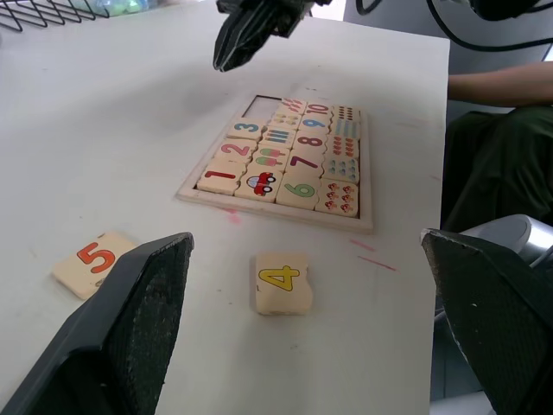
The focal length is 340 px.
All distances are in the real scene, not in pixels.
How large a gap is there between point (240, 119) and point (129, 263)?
25.5 centimetres

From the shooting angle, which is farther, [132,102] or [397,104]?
[397,104]

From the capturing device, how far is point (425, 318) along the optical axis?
0.169m

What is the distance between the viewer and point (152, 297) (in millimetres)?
71

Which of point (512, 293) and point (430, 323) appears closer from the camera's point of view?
point (512, 293)

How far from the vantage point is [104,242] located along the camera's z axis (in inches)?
7.19

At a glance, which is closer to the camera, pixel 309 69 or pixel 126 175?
pixel 126 175

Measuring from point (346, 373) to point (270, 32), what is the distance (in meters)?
0.257

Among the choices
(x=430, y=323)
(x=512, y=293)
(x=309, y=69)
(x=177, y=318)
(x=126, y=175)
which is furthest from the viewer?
(x=309, y=69)

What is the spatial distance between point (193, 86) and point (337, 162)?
0.208 m

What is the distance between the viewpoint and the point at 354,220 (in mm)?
217

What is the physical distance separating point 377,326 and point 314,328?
31 mm

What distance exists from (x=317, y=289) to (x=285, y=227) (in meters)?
0.048

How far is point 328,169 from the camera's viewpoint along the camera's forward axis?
0.258 metres

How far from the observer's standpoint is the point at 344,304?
171 millimetres

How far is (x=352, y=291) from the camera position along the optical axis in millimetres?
178

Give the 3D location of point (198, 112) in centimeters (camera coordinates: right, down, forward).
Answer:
(-7.6, -9.2, 32.9)

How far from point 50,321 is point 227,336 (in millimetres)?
79

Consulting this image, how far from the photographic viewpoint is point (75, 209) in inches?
8.16

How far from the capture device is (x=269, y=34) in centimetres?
27.8

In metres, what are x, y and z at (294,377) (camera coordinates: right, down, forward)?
(0.007, 0.071, 0.141)

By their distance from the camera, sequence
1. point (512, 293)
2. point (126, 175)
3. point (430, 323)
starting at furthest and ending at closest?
point (126, 175), point (430, 323), point (512, 293)

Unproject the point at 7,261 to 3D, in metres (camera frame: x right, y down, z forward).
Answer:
(-0.139, 0.028, 0.173)
